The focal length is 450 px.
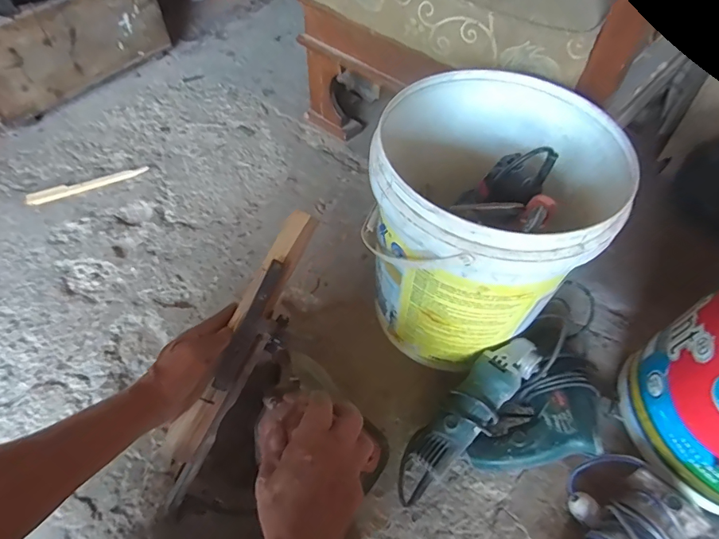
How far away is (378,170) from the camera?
0.537 metres

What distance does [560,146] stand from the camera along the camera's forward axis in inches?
25.06

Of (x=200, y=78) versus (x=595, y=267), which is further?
(x=200, y=78)

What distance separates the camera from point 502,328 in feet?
2.054

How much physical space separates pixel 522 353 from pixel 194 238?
65.1cm

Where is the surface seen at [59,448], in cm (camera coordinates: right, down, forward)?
(-24.9, 14.9, 37.5)

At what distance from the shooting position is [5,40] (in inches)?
38.65

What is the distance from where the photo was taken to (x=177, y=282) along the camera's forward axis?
847 millimetres

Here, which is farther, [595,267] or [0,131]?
[0,131]

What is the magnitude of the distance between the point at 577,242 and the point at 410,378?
0.365 metres

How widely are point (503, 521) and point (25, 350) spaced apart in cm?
79.9

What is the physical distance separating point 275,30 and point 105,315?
1054mm

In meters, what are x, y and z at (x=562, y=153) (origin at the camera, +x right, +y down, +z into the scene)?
(0.288, -0.164, 0.639)

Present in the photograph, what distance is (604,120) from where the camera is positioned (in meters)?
0.571

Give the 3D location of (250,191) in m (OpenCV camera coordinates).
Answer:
(-0.240, -0.171, 0.998)

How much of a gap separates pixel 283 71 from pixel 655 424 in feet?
3.897

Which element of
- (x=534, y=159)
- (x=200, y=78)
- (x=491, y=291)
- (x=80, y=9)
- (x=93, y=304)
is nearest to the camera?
(x=491, y=291)

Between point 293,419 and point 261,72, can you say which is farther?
point 261,72

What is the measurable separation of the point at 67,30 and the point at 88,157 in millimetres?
306

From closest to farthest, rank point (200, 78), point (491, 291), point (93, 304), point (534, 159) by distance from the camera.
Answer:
point (491, 291) < point (534, 159) < point (93, 304) < point (200, 78)

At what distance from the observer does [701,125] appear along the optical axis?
987mm

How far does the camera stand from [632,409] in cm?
66.3

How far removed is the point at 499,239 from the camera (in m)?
0.458
